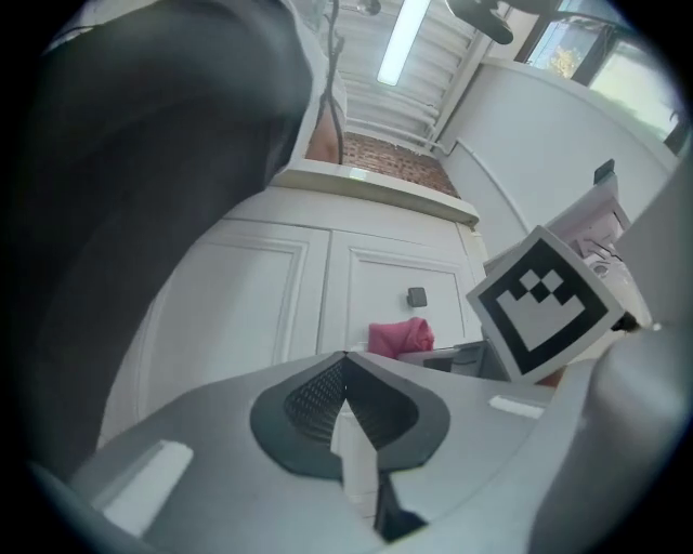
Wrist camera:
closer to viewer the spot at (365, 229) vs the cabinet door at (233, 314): cabinet door at (233, 314)
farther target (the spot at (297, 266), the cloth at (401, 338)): spot at (297, 266)
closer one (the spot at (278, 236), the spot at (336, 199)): spot at (278, 236)
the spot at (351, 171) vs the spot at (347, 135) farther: spot at (347, 135)
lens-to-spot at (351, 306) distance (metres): 0.217
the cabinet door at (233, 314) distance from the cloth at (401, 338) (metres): 0.206
